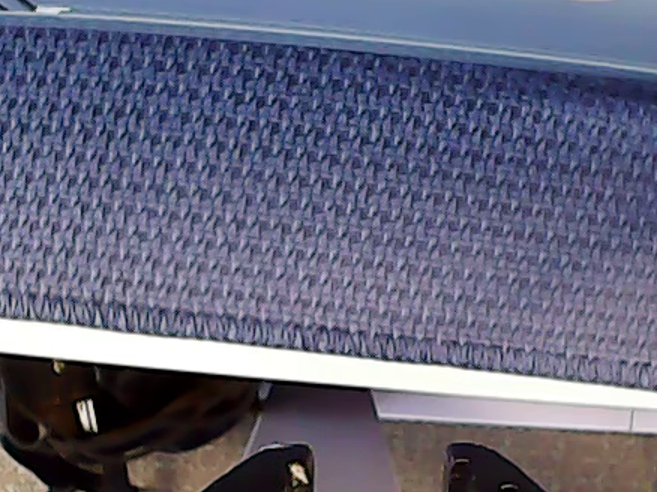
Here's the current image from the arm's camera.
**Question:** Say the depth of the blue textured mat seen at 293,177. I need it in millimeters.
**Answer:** The z-distance from the camera to the blue textured mat seen at 293,177 is 311 mm.

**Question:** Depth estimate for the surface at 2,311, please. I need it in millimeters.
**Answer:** From the lens, the surface at 2,311 is about 319 mm away.

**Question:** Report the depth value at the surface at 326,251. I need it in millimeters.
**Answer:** The surface at 326,251 appears at a camera distance of 313 mm.

